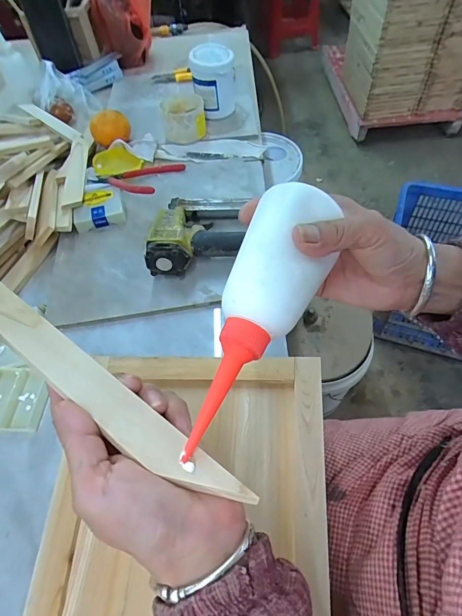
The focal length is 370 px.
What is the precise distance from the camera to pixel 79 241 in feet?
1.776

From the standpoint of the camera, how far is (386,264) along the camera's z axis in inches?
9.61

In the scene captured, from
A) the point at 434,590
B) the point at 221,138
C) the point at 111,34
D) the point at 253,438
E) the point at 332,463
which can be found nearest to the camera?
the point at 434,590

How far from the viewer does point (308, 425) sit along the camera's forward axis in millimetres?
356

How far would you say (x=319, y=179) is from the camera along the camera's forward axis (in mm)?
1635

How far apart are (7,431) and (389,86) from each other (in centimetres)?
180.8

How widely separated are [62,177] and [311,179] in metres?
1.329

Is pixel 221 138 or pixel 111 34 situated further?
pixel 111 34

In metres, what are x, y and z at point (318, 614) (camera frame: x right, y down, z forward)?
(0.064, 0.223, 0.269)

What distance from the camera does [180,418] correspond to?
22.2cm

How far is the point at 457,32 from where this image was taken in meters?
1.409

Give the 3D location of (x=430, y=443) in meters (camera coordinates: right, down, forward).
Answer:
(0.188, 0.128, 0.350)

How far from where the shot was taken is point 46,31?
79.6 cm

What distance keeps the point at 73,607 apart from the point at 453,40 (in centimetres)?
196.8

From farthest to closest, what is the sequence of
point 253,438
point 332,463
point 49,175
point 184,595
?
point 49,175 → point 332,463 → point 253,438 → point 184,595

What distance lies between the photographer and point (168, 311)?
465 mm

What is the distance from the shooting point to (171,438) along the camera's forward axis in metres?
0.205

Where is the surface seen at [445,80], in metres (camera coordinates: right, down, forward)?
(0.904, -0.959, 1.563)

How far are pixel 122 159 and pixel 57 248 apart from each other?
21.9 centimetres

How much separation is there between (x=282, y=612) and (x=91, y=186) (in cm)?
58.7

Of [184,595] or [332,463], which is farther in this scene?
[332,463]

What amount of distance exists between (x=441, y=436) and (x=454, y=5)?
166.4cm

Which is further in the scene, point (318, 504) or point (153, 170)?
point (153, 170)
